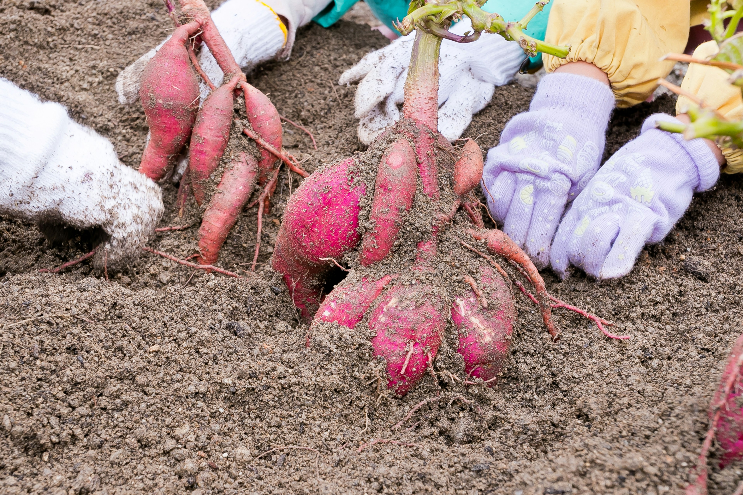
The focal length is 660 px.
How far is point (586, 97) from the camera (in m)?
0.63
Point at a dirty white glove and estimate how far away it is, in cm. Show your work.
Position in the image: (454, 81)
Opposite edges: (354, 100), (525, 55)
Size in the image = sqrt((525 - 354)^2 + (100 - 55)^2) = 177 px
Physical size: about 18.8 cm
Distance from the camera = focal length * physical size / size in the image = 660 * 18.8 / 177 = 70.1 cm
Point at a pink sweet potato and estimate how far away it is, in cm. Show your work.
Position in the image: (169, 101)
Opposite edges: (157, 179), (181, 26)
Size in the image = sqrt((181 - 157)^2 + (179 - 26)^2) = 155 px
Physical size: about 14.5 cm
Distance from the camera = focal length * physical size / size in the image = 660 * 14.5 / 155 = 61.7 cm
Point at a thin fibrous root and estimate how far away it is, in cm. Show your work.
Position in the image: (553, 298)
Opposite edges: (460, 242), (627, 338)
Size in the image = sqrt((627 - 460)^2 + (338 - 242)^2) = 193 px
Physical size: about 15.8 cm
Distance from the camera = focal length * physical size / size in the image = 660 * 15.8 / 193 = 54.0 cm
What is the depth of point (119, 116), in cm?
68.9
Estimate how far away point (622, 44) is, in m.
0.63
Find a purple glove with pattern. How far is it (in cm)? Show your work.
Position in the image: (546, 158)
Opposite edges: (512, 238), (585, 76)
Size in the image = sqrt((585 - 512)^2 + (238 - 76)^2) = 178 px
Physical size: about 16.7 cm
Distance from the camera = focal length * physical size / size in the image = 660 * 16.7 / 178 = 61.9 cm
